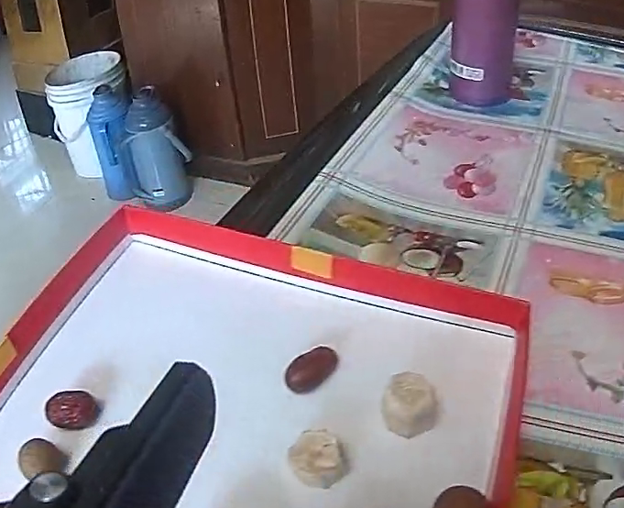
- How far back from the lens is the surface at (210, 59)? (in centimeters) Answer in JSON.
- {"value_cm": 152.2}
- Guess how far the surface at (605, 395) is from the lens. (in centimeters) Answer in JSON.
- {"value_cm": 26.4}
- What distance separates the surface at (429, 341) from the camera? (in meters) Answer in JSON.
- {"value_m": 0.300}
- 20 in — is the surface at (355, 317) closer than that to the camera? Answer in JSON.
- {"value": true}
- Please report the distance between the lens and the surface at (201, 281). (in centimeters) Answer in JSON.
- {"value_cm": 34.2}
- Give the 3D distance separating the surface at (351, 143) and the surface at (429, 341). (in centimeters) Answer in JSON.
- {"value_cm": 20.9}
